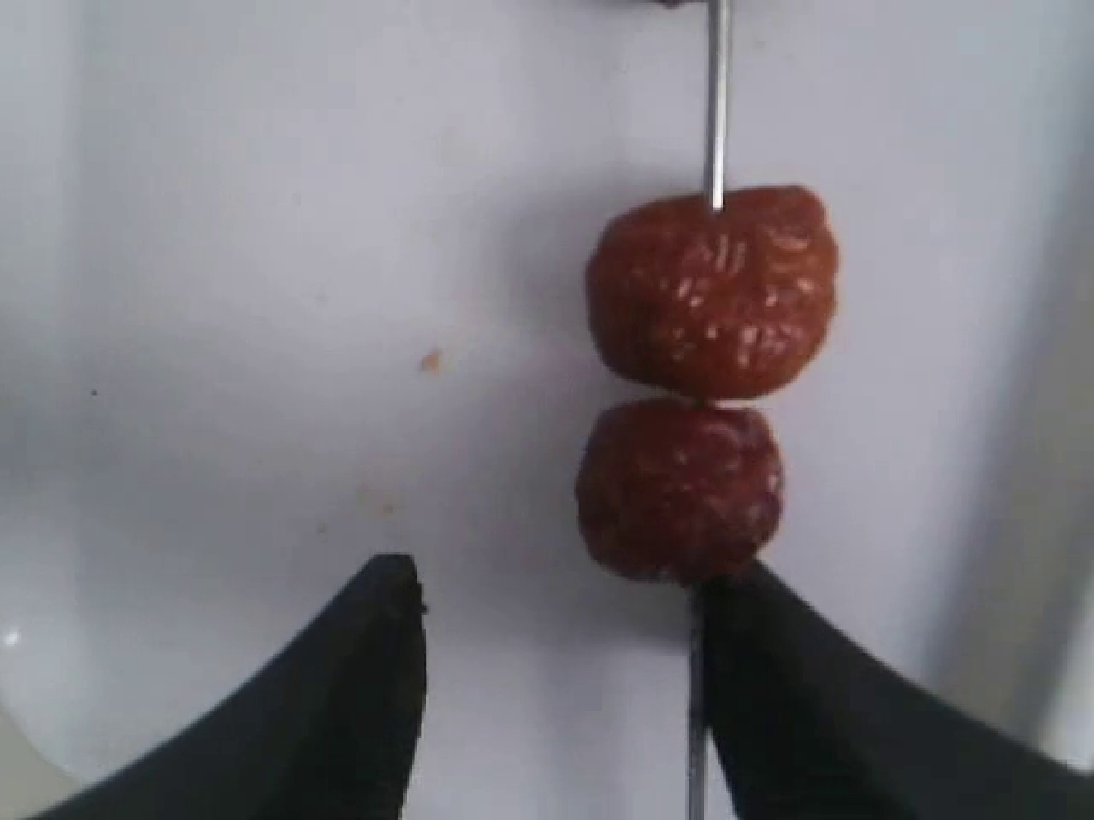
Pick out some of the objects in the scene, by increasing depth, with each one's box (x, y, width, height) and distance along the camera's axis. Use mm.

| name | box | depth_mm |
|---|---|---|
| red meatball | [586, 186, 253, 214] | 95 |
| red meatball | [576, 398, 207, 186] | 99 |
| metal skewer | [687, 0, 46, 820] | 109 |
| white plate | [0, 0, 1094, 820] | 139 |

